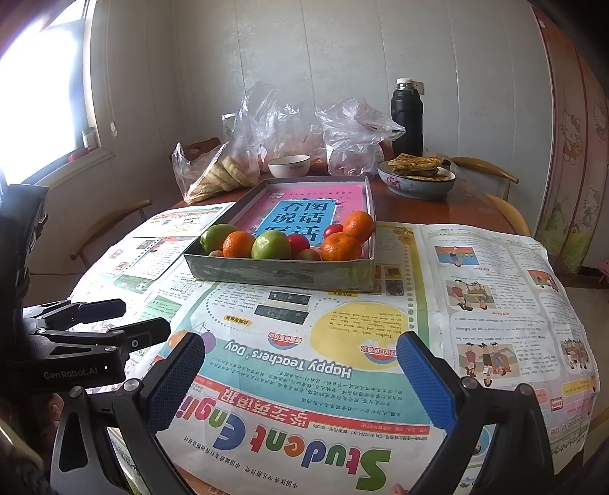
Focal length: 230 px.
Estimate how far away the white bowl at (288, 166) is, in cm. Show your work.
True size ≈ 10.6 cm
Edges: (268, 168), (310, 164)
Size in the image = √((310 − 268)² + (168 − 164)²) = 42 px
Distance = focal length × true size ÷ size in the image = 230 × 10.6 ÷ 42 = 58.0 cm
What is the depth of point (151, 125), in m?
0.959
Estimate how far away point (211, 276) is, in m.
0.276
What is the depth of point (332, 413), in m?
0.139
